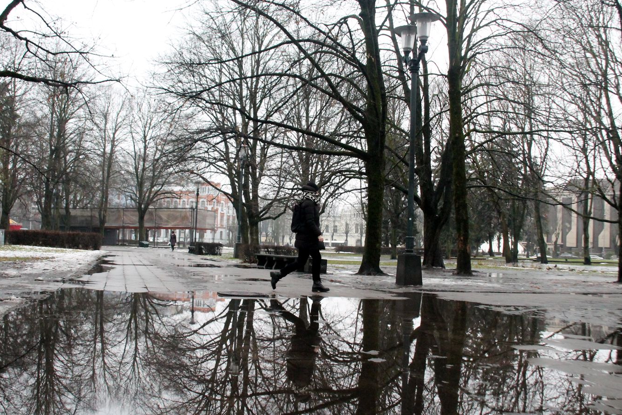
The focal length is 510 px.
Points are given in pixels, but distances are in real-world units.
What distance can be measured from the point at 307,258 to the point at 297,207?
1.05 meters

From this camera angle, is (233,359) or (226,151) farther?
(226,151)

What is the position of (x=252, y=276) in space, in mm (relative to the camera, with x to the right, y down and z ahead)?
(-1651, 1935, 14192)

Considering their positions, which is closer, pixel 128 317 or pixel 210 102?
pixel 128 317

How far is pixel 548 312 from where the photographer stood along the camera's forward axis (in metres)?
8.21

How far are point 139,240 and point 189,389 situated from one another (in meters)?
62.7

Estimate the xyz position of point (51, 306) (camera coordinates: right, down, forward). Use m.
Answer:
(-3.58, 1.36, 6.90)

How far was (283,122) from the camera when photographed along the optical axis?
54.9 feet

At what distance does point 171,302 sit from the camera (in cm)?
790

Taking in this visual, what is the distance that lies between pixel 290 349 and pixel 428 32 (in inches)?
425

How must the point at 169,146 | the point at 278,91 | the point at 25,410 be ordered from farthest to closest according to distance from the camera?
the point at 169,146
the point at 278,91
the point at 25,410

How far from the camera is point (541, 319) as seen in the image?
7.39m

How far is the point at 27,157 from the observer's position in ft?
85.2

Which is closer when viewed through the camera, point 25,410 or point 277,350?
point 25,410

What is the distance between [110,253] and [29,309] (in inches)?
1252

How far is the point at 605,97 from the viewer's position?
89.9 ft

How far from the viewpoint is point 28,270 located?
43.8 ft

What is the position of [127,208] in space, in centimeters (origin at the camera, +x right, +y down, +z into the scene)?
(-2559, 20, 7037)

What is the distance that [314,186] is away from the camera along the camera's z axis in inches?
383

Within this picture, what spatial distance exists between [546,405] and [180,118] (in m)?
15.1

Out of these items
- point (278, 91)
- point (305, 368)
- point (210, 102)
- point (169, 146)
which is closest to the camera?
point (305, 368)

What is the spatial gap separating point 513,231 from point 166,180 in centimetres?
3046

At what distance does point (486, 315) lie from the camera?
298 inches
